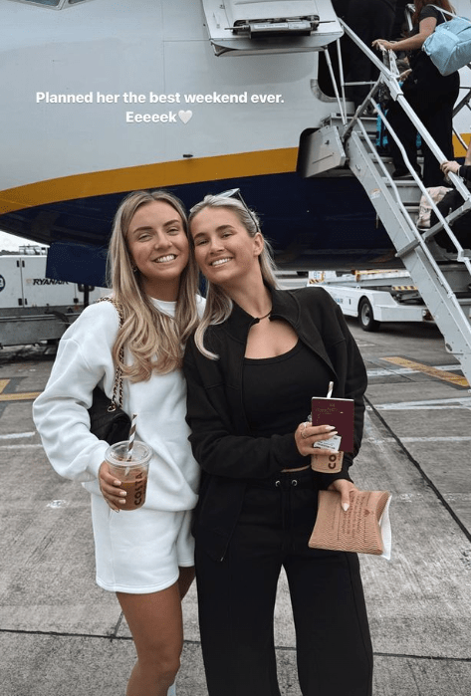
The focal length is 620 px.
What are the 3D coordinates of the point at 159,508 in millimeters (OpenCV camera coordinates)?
(-224, 474, 1821)

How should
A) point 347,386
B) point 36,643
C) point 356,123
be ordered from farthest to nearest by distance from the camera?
point 356,123 > point 36,643 > point 347,386

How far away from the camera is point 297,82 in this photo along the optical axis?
231 inches

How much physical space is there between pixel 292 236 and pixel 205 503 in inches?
208

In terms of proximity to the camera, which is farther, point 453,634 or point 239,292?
point 453,634

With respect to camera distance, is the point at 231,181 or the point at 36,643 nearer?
the point at 36,643

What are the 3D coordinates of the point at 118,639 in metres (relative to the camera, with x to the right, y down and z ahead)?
(-0.53, 1.32, 2.78)

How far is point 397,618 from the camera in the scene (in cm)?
291

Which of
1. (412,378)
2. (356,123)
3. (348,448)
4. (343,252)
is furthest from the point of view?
(412,378)

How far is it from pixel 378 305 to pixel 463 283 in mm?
10118

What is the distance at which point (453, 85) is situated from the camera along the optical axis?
487 cm

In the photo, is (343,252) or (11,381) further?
(11,381)

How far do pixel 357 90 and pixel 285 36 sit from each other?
1225 millimetres

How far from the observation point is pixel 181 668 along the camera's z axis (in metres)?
2.61

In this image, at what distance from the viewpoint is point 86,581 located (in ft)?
10.8

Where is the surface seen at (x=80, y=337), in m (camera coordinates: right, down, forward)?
(-0.47, -0.03, 1.86)

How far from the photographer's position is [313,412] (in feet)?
5.20

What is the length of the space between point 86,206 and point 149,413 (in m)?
4.70

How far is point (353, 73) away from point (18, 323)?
7444mm

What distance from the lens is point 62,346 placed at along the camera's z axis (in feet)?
6.14

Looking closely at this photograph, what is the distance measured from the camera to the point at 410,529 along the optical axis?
3.86 m

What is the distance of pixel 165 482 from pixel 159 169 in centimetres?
459

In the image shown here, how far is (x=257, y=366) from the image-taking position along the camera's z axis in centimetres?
180
